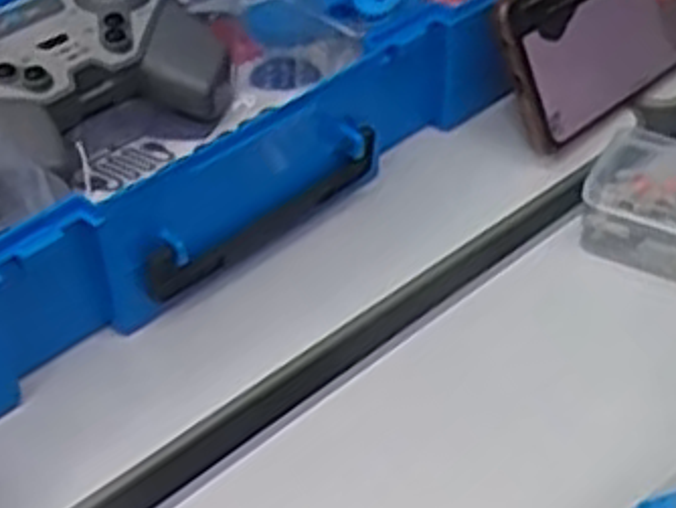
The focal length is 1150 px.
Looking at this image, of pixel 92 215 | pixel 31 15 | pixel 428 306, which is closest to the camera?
pixel 92 215

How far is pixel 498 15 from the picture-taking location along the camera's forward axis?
1.646 ft

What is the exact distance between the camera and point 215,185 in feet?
1.463

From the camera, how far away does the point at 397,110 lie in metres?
0.524

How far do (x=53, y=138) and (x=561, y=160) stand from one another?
0.227m

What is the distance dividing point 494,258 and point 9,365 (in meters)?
0.202

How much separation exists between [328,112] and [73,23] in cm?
13.5

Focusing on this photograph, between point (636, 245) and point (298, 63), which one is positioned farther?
point (298, 63)

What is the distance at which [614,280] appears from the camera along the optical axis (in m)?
0.475

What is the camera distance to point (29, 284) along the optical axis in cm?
41.5

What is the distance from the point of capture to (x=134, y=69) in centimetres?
50.8

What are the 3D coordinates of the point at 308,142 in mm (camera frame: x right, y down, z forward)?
(-12, -46, 473)

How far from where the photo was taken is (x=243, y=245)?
18.46 inches

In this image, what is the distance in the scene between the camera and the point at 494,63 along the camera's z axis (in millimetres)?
547

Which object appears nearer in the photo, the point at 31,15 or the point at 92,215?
the point at 92,215

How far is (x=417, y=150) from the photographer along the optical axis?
54.1cm

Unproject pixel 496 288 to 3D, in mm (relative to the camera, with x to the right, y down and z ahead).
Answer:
(66, 14, 474)

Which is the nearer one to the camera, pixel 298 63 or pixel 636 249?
pixel 636 249

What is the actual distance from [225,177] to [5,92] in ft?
0.381

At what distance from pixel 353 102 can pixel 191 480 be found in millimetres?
177

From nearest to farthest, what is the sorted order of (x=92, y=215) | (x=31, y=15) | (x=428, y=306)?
1. (x=92, y=215)
2. (x=428, y=306)
3. (x=31, y=15)

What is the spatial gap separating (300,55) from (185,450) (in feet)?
0.725

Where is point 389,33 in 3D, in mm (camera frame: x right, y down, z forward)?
(22, -95, 497)
